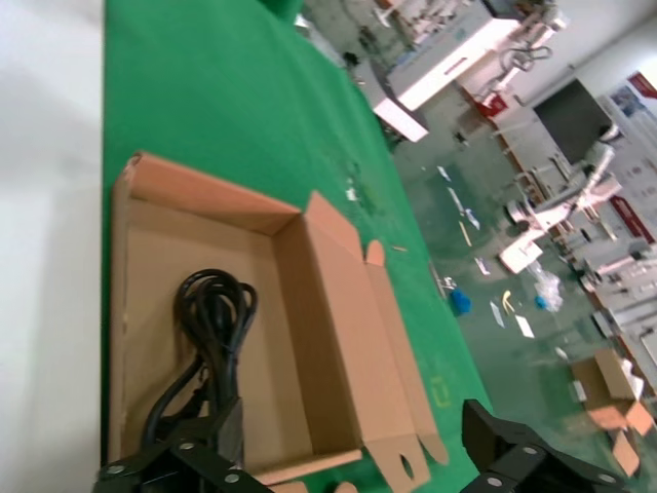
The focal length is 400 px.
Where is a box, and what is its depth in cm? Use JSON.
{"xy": [612, 406], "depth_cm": 340.7}
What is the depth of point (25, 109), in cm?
30.6
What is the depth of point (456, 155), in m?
4.768
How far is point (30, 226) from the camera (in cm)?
26.8
